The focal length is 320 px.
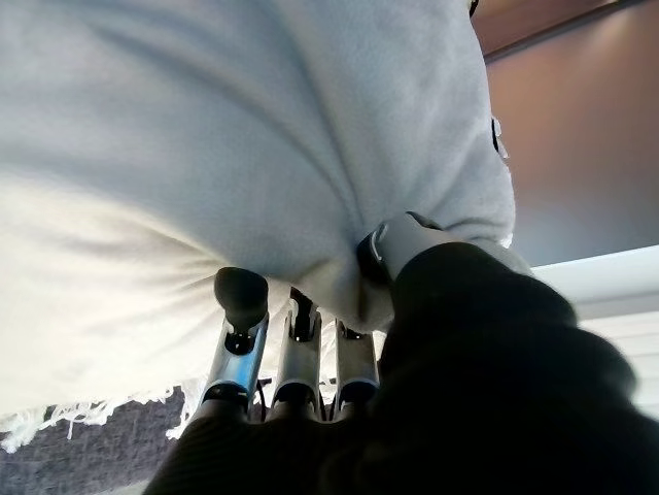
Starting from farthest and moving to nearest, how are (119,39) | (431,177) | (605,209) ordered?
(605,209), (431,177), (119,39)

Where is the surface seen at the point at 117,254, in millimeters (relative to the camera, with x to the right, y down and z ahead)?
(-61, 1, 92)

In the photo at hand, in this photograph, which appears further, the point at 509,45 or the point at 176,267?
the point at 509,45

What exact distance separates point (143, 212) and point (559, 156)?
3.593ft

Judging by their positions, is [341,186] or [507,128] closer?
[341,186]

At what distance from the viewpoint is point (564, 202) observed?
0.842 meters

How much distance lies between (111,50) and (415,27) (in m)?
0.081

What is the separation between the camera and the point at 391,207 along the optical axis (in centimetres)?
9.9

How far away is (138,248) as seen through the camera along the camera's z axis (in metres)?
0.091

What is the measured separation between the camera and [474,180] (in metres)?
0.114

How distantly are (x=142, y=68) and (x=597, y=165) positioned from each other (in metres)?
1.093

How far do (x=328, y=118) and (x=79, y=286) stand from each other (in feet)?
0.299

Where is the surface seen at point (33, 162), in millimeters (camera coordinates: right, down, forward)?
(-74, -22, 79)

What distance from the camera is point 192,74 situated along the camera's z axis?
8.0cm

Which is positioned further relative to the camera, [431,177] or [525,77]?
[525,77]

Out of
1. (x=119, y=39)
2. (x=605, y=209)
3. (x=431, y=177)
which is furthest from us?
(x=605, y=209)

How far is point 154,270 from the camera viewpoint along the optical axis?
9.6cm

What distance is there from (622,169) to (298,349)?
107.0 cm

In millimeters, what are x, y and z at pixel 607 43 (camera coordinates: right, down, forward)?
(819, -605, 915)

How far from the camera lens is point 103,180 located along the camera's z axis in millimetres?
81

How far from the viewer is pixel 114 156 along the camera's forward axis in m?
0.080

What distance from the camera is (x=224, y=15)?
0.252 ft

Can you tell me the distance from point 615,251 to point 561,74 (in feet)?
1.867
